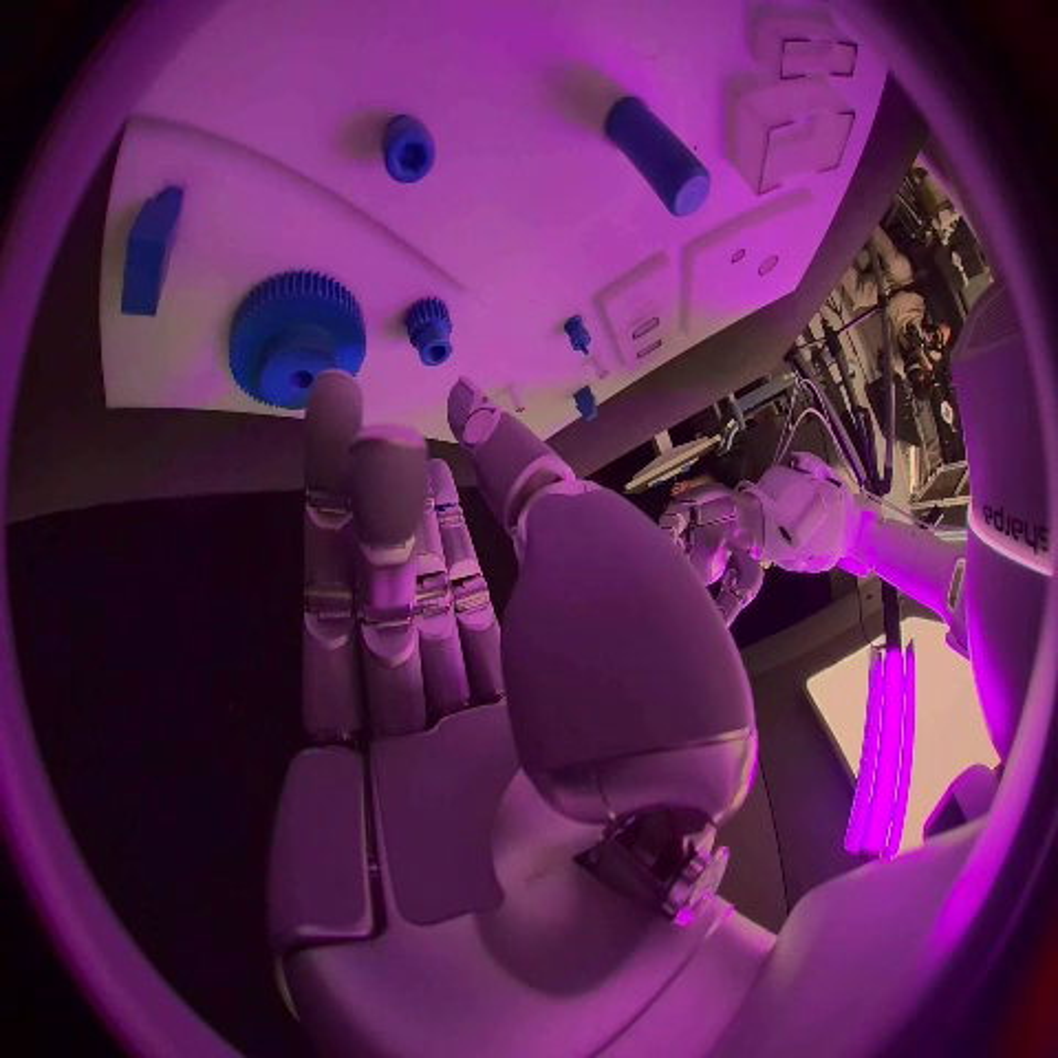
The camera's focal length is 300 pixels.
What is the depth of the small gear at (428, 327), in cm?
11.4
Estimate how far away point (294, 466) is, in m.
0.16
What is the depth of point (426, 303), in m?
0.11
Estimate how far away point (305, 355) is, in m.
0.09
